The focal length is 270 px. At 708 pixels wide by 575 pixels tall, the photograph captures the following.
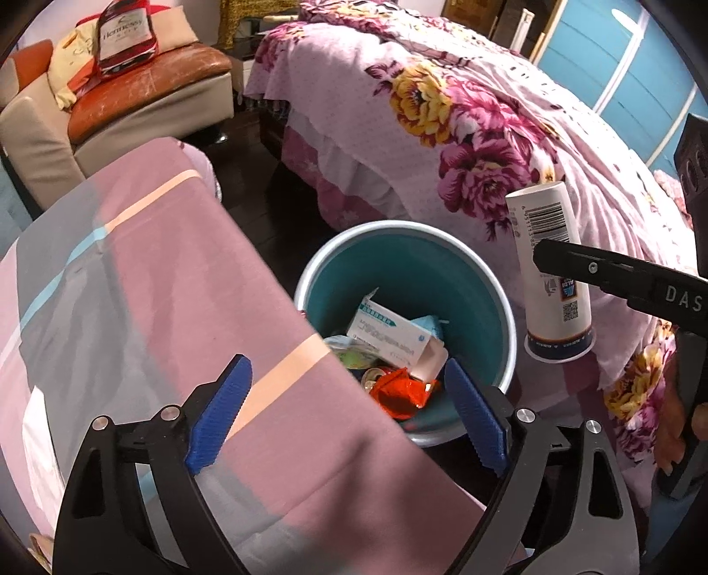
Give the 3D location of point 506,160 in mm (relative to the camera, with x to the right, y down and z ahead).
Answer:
(183, -146, 247)

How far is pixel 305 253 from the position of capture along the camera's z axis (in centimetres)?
82.1

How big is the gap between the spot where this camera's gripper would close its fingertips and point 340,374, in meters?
0.036

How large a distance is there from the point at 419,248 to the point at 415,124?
17.2 cm

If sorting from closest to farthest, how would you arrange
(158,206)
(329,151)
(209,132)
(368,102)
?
(158,206) < (368,102) < (329,151) < (209,132)

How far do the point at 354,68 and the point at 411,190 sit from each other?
216 mm

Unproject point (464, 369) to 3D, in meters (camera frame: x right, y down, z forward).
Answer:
(0.047, 0.032, 0.097)

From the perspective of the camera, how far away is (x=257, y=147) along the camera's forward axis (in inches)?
40.07

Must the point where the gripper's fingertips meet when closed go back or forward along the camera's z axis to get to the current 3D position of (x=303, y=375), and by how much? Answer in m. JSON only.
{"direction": "forward", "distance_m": 0.027}

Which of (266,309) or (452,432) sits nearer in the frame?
(266,309)

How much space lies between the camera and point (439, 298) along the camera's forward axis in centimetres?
35.9

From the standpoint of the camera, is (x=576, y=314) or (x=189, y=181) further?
(x=189, y=181)

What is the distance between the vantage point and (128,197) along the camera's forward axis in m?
0.195

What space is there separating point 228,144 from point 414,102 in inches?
39.80

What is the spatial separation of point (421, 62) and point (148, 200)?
390 mm

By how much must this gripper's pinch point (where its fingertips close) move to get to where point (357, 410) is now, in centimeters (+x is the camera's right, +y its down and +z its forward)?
(0.7, 3.9, 2.3)

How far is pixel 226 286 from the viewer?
174 millimetres

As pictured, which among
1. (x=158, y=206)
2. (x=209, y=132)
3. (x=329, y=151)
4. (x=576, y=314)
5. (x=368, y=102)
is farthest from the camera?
(x=209, y=132)

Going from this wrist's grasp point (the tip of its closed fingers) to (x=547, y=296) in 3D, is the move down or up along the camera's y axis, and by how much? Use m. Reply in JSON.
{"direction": "up", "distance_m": 0.030}

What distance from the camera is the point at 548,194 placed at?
0.368 ft

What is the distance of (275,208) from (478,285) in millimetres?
764

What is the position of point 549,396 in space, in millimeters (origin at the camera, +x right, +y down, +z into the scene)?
(303, 160, 298)

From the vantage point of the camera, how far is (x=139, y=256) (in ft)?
0.558

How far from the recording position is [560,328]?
0.414 feet

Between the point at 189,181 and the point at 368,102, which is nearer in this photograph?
the point at 189,181

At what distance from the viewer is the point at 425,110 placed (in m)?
0.285

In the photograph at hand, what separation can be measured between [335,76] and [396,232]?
29.3cm
